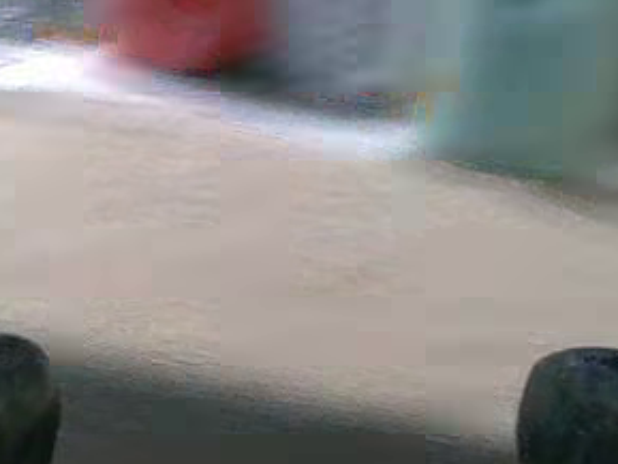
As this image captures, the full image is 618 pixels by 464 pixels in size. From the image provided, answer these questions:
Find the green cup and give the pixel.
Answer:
[539,54]

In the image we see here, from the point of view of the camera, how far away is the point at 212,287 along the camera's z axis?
204 millimetres

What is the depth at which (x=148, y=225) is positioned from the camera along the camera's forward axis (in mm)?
241

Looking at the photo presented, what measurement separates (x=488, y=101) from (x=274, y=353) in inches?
7.58

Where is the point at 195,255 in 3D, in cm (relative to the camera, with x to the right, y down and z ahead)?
(-3.0, 0.6, 22.3)

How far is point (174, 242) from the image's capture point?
0.231 meters

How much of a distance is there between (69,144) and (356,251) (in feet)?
0.414

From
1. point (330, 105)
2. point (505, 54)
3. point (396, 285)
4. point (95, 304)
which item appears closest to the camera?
point (95, 304)

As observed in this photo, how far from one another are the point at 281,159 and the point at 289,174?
0.020m

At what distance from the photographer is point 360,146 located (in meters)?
0.371

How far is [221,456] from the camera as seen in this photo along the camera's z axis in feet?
0.516

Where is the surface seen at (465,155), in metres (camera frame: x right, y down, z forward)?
(0.060, -0.029, 0.348)

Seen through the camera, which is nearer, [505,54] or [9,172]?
[9,172]

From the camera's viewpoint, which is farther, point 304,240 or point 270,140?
point 270,140

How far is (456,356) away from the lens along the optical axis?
189 mm

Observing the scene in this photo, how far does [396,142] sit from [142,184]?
0.146 m

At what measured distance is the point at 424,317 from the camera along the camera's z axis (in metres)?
0.207

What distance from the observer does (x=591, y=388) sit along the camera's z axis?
0.088 metres
